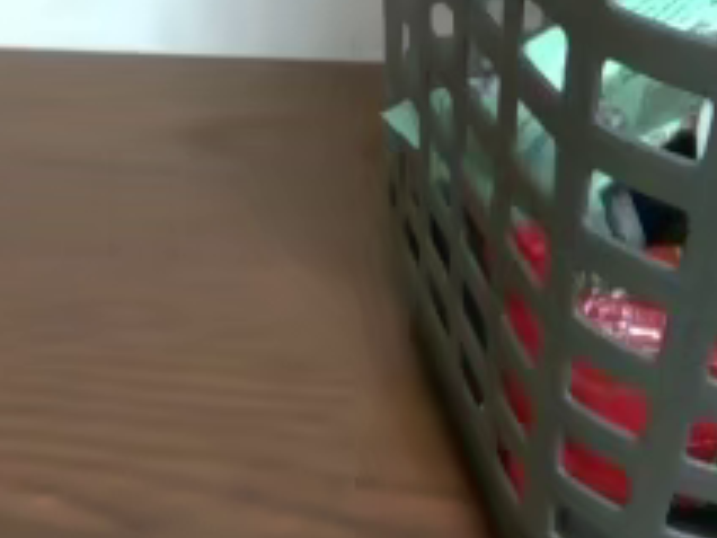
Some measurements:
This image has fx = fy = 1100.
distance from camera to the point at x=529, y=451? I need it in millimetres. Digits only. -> 274
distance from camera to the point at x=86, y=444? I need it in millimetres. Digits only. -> 350
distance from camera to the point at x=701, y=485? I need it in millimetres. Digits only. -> 241
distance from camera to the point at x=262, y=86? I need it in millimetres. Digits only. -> 588
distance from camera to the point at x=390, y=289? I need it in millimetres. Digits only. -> 436
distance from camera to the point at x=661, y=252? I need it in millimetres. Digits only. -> 242
